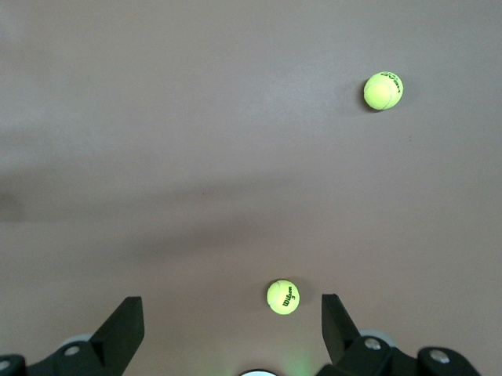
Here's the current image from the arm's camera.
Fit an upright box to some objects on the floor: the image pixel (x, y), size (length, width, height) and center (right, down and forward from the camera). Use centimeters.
1. yellow tennis ball: [383, 90], [6.3, 6.1, 6.1], [23.8, -17.8, 55.8] cm
2. yellow tennis ball: [282, 295], [6.4, 6.1, 5.9], [6.7, 22.5, 64.2] cm

